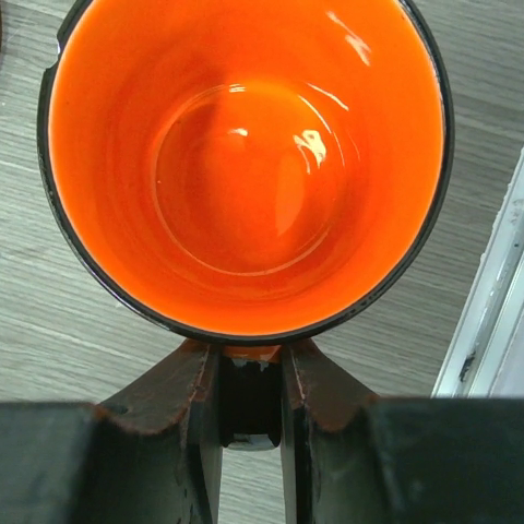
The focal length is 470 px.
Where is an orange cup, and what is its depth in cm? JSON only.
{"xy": [245, 117], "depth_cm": 13.5}
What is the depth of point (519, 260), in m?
0.196
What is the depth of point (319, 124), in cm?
13.3
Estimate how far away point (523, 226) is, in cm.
19.4
